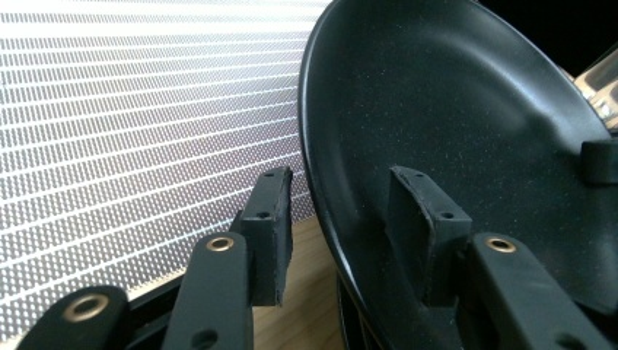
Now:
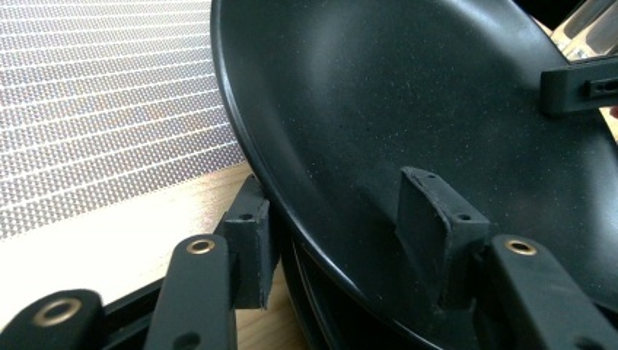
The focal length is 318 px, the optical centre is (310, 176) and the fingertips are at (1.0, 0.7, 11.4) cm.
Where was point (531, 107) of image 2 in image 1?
[571, 174]
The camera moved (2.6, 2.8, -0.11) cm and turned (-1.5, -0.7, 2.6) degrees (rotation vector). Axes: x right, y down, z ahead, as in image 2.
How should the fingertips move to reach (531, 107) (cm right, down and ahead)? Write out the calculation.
In image 1: (571, 174)
Lens distortion: small
Without the rotation = (571, 174) rotated by (1.5, 0.7, -2.6) degrees = (577, 154)
Shift in y = 154 − 107 = 47 px
Pixels from centre = 154 − 176 = -22 px
Depth = (focal length × move down − pixels from centre × move ahead) ÷ shift = (318 × 2.8 − (-22) × (-0.11)) ÷ 47 = (890.4 − 2.42) ÷ 47 = 887.98 ÷ 47 = 18.9 cm
Right of the camera ≈ 13.3 cm
Down from the camera ≈ -4.2 cm
From the fingertips = (right, down, depth) − fingertips = (13.3, -4.2, 18.9) − (1.0, 0.7, 11.4) = (12.3, -4.9, 7.5) cm
Would closing now pinch that exact spot? no
